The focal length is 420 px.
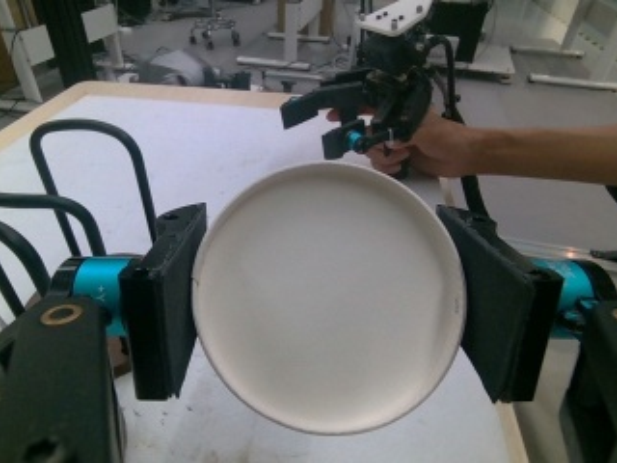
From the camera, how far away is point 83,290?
0.253 ft

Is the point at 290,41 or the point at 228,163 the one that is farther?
the point at 290,41

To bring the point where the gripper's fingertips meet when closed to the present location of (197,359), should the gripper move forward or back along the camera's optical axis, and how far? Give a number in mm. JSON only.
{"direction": "forward", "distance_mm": 152}

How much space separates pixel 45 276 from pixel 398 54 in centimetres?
31.0

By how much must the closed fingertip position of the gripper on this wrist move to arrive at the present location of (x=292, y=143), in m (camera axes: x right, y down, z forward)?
(-0.024, -0.115, 0.401)

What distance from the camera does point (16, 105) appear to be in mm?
1959

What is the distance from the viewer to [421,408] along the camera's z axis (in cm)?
25.2

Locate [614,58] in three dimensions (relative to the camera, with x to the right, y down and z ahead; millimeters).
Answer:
(1748, -990, 2492)

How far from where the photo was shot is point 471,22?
2.390 m

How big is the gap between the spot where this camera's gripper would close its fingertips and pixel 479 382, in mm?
205

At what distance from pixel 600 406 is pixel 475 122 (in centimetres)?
209.8

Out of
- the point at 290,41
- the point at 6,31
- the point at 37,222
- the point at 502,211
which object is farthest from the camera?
the point at 290,41

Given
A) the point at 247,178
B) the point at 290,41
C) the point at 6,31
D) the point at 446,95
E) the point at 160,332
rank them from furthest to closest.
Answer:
1. the point at 290,41
2. the point at 6,31
3. the point at 247,178
4. the point at 446,95
5. the point at 160,332

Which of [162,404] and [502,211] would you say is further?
[502,211]

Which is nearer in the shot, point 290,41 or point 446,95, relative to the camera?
point 446,95

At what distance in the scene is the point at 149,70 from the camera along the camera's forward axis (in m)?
1.860

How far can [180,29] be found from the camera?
10.658 feet

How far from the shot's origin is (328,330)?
8.1 centimetres

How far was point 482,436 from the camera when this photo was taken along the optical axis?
24.0cm

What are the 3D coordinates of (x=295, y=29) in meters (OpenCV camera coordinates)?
(-0.085, -1.308, 2.708)

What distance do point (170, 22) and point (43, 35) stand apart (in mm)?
1751

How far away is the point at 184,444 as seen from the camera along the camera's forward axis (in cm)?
22.3

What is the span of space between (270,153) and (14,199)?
13.30 inches

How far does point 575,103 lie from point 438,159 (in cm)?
228.2

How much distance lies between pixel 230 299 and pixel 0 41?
9.293 ft

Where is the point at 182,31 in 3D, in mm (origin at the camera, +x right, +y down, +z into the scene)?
(-981, -1547, 3177)

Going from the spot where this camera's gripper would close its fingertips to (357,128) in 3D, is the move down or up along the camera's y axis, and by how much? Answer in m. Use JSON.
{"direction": "up", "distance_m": 0.092}
